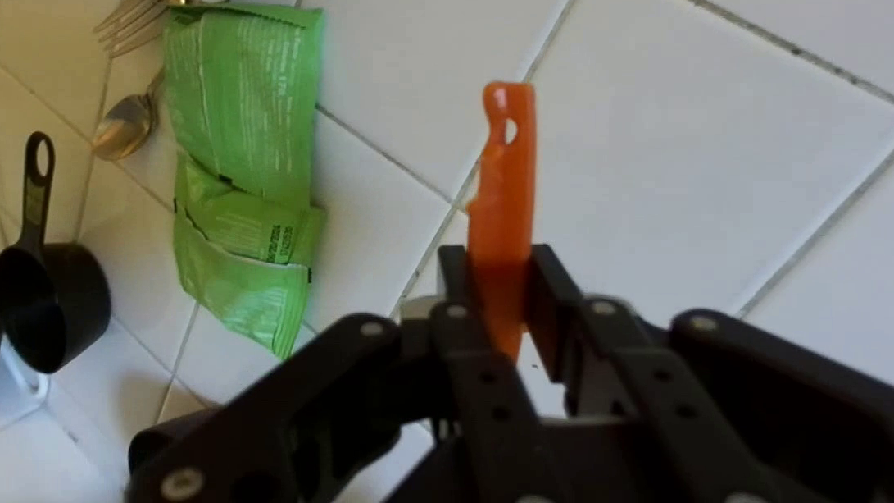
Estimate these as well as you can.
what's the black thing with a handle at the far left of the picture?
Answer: a black measuring cup
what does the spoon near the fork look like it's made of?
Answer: it looks like it's made of shiny metal.
which is deeper the spoon at (124, 128) or the counter at (681, 118)
Reply in plain English.
Answer: The spoon is the farther one.
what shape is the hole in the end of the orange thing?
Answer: it's a small oval.
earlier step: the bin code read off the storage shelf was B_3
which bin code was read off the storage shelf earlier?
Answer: the bin code was B_3.
Camera distance of the item at (243, 92)? Reply in plain English.
Answer: The item at (243, 92) sits about 28.8 centimeters away.
